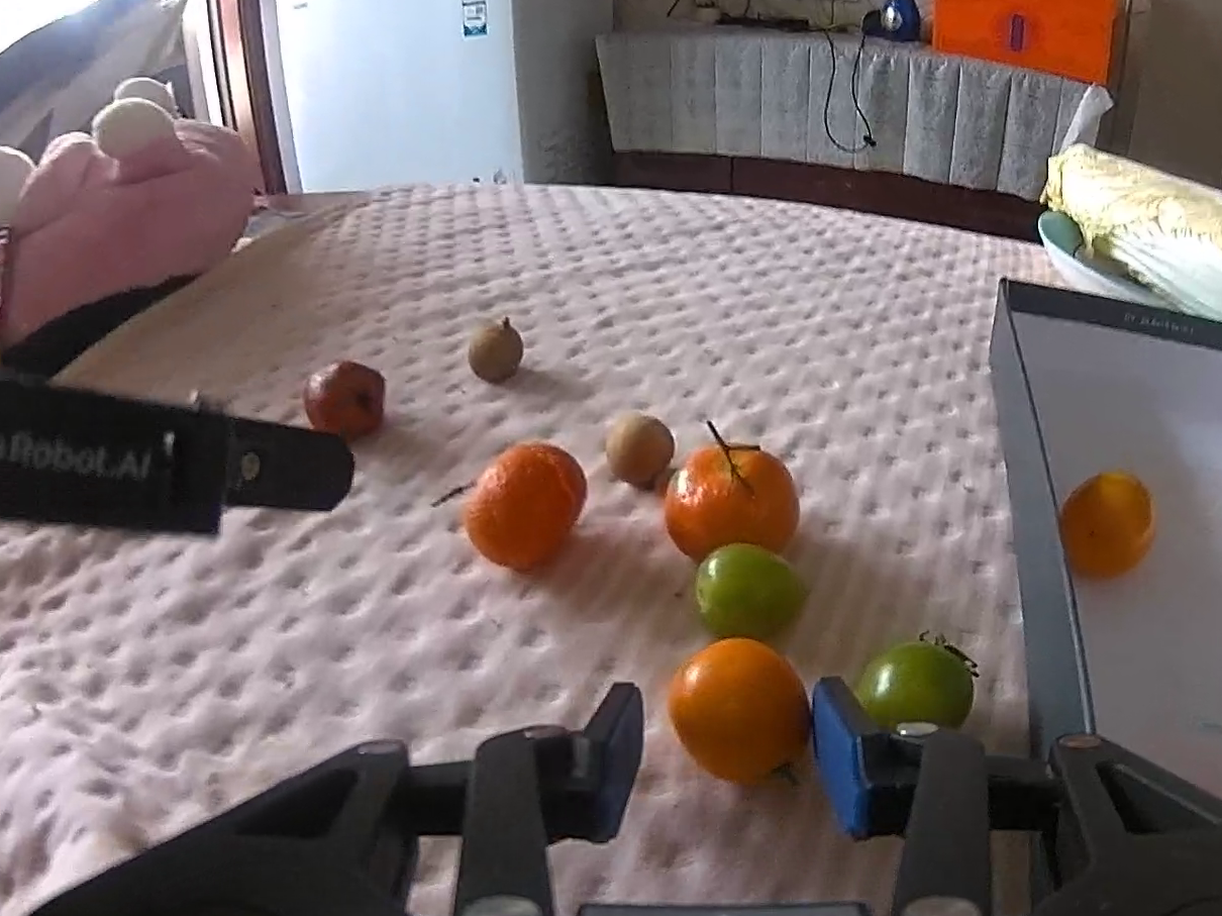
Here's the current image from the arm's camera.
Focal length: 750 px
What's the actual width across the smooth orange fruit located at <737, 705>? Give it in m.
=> 0.026m.
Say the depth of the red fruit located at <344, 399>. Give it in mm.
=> 270mm.
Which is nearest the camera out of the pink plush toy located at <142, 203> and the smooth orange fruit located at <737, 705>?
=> The smooth orange fruit.
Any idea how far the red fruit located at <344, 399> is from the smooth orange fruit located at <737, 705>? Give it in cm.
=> 21.9cm.
